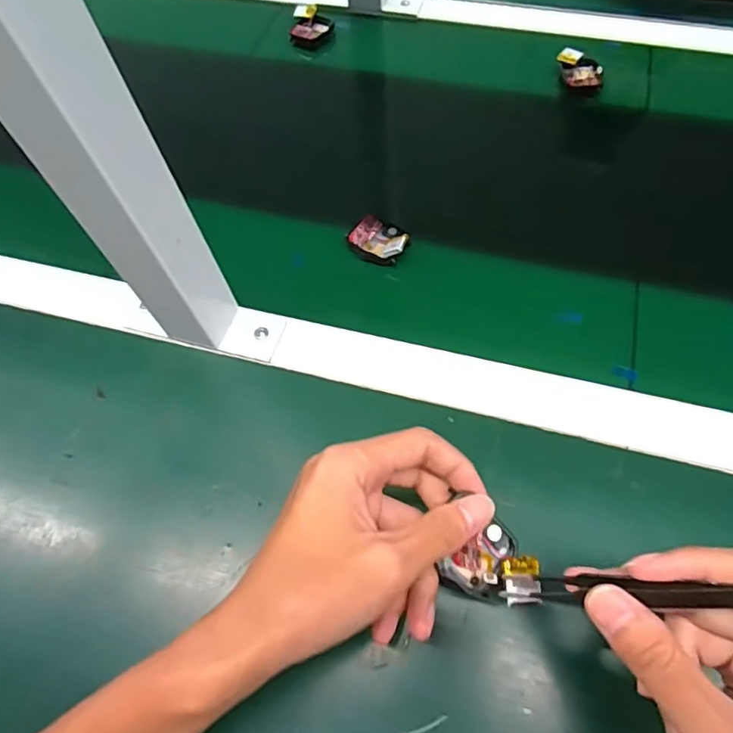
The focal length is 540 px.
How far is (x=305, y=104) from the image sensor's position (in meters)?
0.657

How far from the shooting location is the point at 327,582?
23.2 centimetres

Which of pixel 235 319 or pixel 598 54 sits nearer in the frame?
pixel 235 319

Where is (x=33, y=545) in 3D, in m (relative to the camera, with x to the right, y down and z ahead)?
(-0.203, 0.109, 0.350)

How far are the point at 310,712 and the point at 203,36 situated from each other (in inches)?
22.83

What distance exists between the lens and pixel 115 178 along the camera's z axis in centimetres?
26.5

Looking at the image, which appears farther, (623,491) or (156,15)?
(156,15)

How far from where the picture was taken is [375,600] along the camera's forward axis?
234mm

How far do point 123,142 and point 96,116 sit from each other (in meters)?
0.020

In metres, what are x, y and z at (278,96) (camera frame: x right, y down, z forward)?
(-0.101, -0.314, 0.624)

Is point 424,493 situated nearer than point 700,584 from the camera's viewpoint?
No

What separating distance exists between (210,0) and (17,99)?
0.417 m

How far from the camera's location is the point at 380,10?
586 millimetres

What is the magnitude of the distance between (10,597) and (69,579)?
0.108ft

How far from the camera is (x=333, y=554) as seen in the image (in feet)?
0.776

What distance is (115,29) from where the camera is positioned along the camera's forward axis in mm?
473

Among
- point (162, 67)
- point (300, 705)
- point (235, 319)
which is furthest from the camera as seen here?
point (162, 67)

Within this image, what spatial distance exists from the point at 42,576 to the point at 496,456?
0.286m

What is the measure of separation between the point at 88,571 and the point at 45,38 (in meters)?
0.290

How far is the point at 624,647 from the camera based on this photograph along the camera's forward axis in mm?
214

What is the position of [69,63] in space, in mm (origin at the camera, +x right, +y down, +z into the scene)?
(-121, -124, 223)

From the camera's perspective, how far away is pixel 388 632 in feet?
0.862

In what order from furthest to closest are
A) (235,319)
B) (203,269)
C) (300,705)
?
(235,319), (203,269), (300,705)
